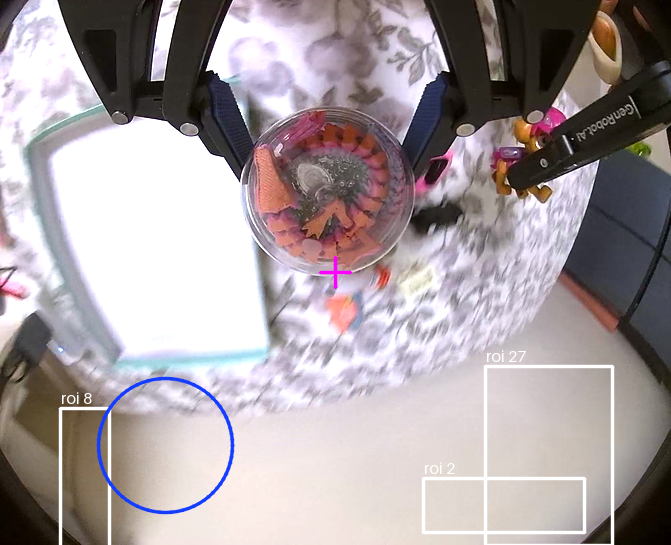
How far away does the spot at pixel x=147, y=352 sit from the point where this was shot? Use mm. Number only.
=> 256
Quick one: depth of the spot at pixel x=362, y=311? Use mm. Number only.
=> 340
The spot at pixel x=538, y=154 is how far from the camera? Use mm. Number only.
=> 104
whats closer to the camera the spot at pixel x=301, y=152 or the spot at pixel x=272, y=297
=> spot at pixel x=301, y=152
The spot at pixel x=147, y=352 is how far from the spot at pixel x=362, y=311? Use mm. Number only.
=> 299
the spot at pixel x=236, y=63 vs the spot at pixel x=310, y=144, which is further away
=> spot at pixel x=236, y=63
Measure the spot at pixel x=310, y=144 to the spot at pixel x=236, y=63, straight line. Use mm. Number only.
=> 148
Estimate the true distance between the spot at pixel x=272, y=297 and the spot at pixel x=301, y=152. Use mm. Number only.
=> 220
